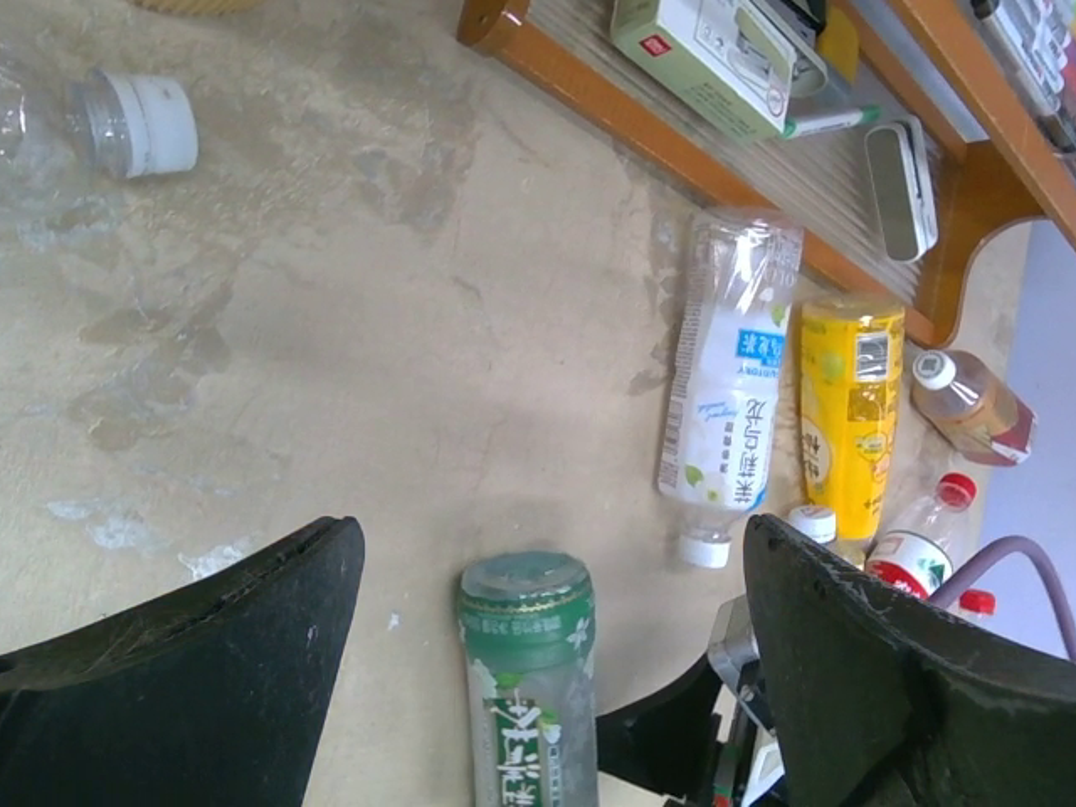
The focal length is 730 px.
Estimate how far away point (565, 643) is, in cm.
33.6
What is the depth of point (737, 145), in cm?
44.9
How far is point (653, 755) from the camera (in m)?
0.379
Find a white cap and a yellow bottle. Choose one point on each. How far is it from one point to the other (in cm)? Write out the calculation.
White cap: pixel (158, 113), depth ≈ 22.4 cm
Yellow bottle: pixel (851, 327), depth ≈ 47.8 cm
Gap in the image plane ≈ 31.1 cm
Depth gap = 47.8 − 22.4 = 25.4 cm
Total distance = √(gap in the image plane² + depth gap²) = √(31.1² + 25.4²) = 40.2 cm
